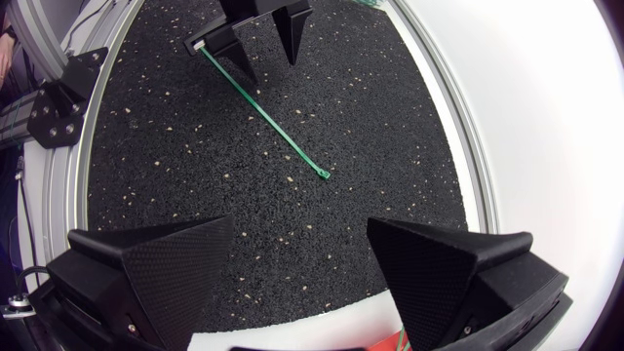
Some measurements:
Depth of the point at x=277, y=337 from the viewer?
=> 20.3cm
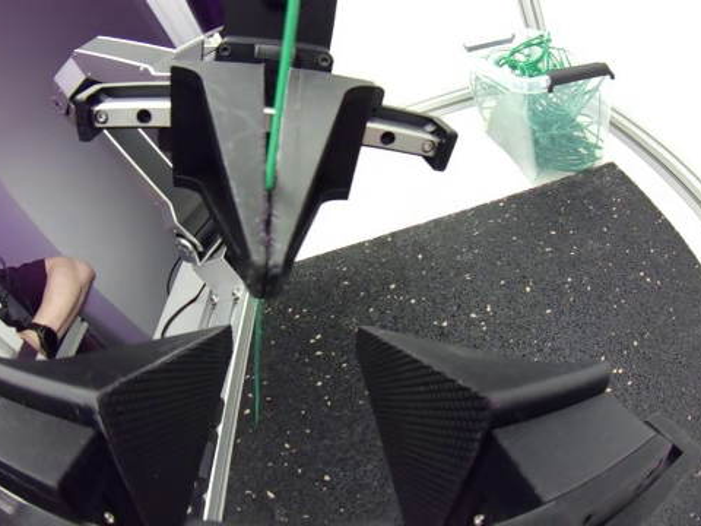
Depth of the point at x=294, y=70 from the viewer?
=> 9.4cm
